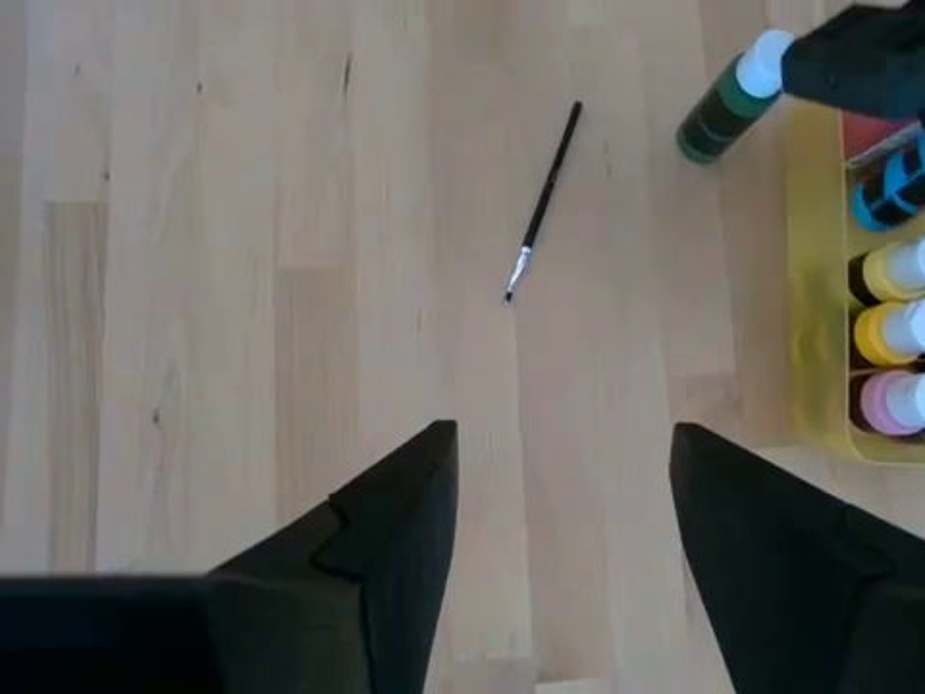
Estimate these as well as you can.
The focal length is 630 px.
- If the left side of the image is trimmed away right up to the gripper, is the small blue paint bottle at (912,182) removed?
A: no
B: yes
- A
- Suppose the small blue paint bottle at (912,182) were carried across to the other side of the gripper. Would the gripper then be to the left of it, as the camera sees it?
A: no
B: yes
- A
